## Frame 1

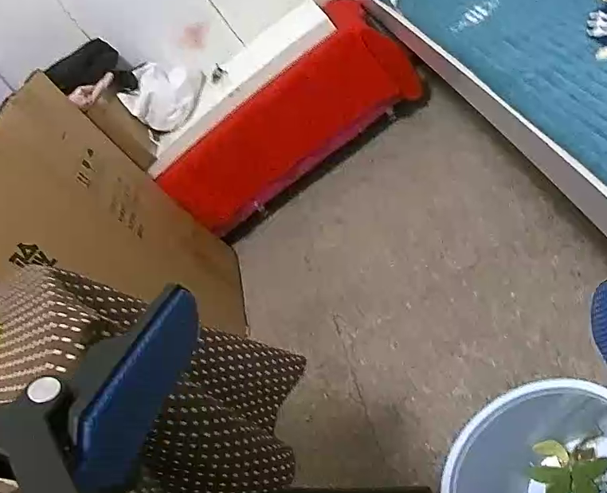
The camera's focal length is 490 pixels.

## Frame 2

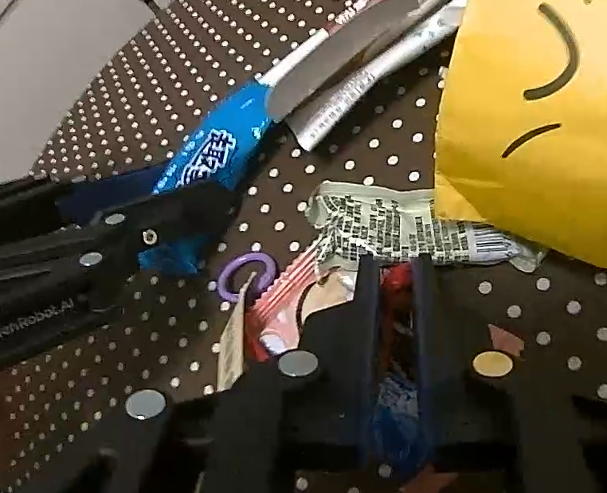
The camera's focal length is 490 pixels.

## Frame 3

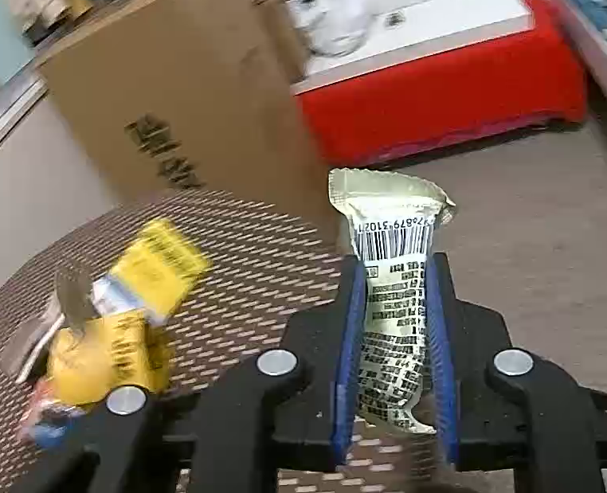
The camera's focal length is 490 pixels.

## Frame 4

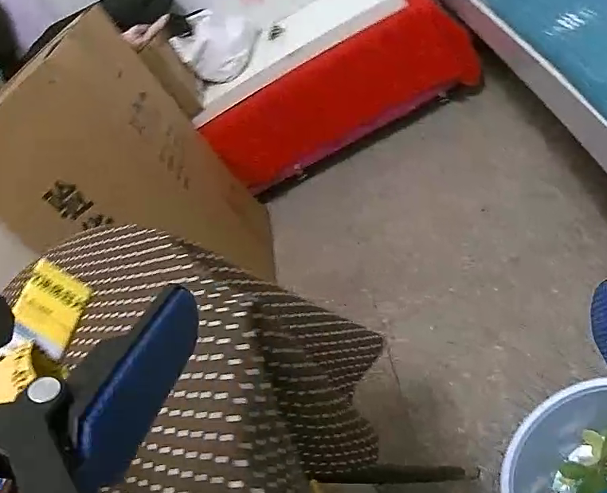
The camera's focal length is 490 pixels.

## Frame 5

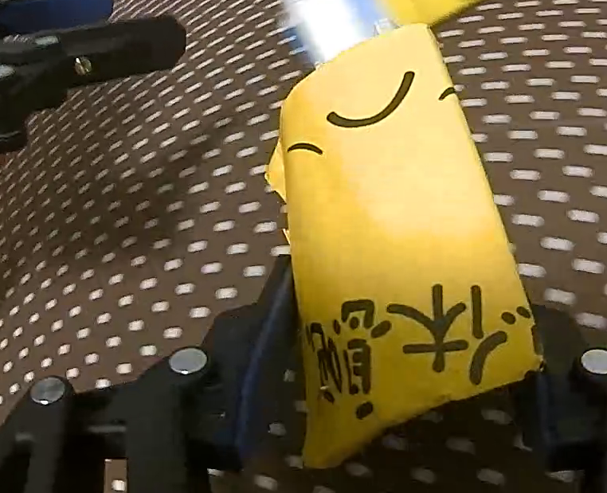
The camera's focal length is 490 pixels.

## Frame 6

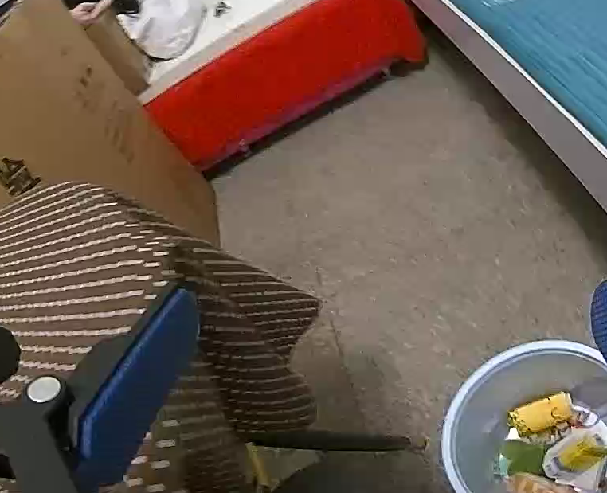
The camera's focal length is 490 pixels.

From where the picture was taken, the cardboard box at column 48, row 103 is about 35.2 inches away.
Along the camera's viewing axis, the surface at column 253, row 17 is 48.5 inches out.
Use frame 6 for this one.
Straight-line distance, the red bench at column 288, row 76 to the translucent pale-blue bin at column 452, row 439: 41.7 inches.
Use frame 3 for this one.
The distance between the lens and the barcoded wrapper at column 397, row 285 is 4.7 inches.
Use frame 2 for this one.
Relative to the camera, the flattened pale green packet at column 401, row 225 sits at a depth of 5.5 inches.
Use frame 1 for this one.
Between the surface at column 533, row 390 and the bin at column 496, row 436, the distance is 3.7 inches.
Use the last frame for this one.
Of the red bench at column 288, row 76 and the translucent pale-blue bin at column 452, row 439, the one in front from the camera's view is the translucent pale-blue bin.
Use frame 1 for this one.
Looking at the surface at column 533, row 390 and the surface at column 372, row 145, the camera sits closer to the surface at column 533, row 390.
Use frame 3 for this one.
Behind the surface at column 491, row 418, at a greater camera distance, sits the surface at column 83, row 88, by 35.7 inches.
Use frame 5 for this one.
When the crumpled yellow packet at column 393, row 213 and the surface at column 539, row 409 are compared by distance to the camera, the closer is the surface at column 539, row 409.
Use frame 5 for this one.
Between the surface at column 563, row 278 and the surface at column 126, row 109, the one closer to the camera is the surface at column 563, row 278.
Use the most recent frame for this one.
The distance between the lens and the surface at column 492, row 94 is 46.3 inches.
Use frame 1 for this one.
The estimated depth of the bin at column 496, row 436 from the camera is 22.2 inches.
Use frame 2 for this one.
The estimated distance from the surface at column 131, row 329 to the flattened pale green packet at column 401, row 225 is 5.0 inches.
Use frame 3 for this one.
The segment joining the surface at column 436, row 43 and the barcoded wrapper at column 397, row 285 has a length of 48.7 inches.
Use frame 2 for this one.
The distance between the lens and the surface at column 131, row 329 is 8.0 inches.
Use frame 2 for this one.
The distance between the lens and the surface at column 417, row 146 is 6.6 inches.
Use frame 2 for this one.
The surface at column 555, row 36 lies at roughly 3.4 inches from the camera.
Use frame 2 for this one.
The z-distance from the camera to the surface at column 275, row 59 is 9.0 inches.
